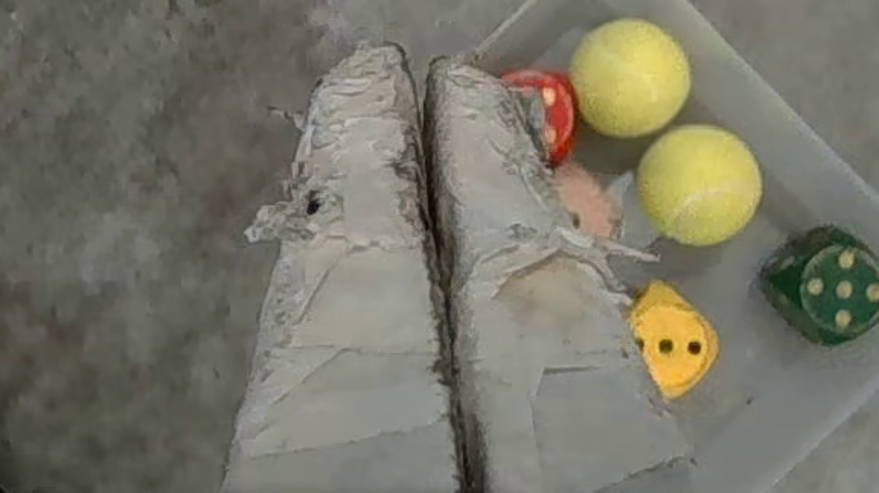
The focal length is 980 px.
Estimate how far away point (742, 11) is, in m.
0.57
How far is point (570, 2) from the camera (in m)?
0.54
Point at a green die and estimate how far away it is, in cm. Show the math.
Pixel: (826, 282)
Opposite edges: (789, 323), (866, 246)
Size in the image = √((866 - 789)² + (323 - 246)²) = 109 px
True size ≈ 5.6 cm
Distance = focal length · true size / size in the image = 980 · 5.6 / 109 = 50.3 cm
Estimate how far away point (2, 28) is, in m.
0.60
